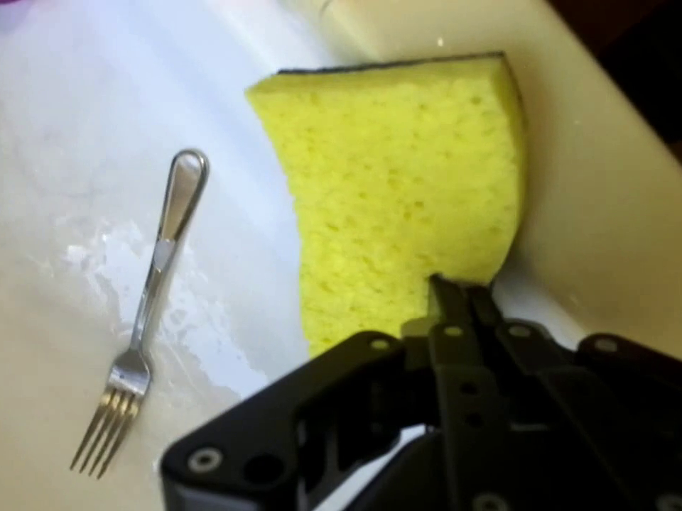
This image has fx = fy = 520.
**Let me know the depth of the sponge at (398,184). Answer in inches.**
Approximately 5.8 in.

**Compared with point (393,124), is point (48,213) closer to the camera? Reply YES or NO.**
NO.

**What is the depth value of point (499,215)? Answer in inches.**
Approximately 5.7 in.

**Estimate, in the real 3D scene, the distance from point (499,215) to the sponge at (398,184). Answer in inches.**
Approximately 1.2 in.

**What's the distance from my viewpoint to point (188,238)? Answer in inches.**
Approximately 13.6 in.

**Point (106,174) is how far from the camera? Answer in inches.**
Approximately 13.6 in.

